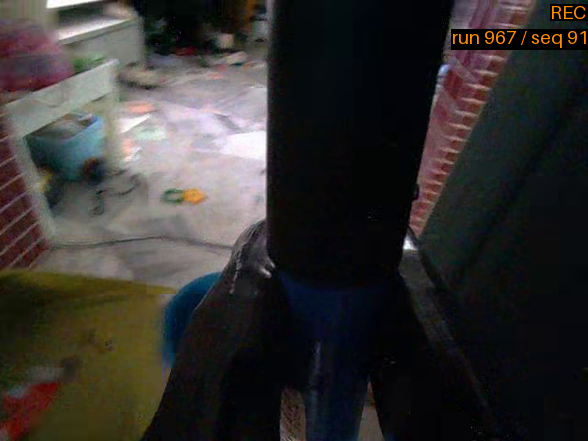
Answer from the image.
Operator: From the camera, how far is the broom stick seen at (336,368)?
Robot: approx. 7.4 centimetres
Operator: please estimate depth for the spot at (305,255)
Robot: approx. 6.2 centimetres
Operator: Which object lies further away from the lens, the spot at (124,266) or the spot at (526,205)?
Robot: the spot at (124,266)
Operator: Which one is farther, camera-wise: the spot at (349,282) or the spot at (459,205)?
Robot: the spot at (459,205)
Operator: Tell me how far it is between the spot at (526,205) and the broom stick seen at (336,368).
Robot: approx. 56.7 centimetres
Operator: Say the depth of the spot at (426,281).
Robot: approx. 6.6 centimetres
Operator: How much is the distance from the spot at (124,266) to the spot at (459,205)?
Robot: approx. 89.9 centimetres
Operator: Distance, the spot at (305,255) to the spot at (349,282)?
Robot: approx. 0.9 centimetres
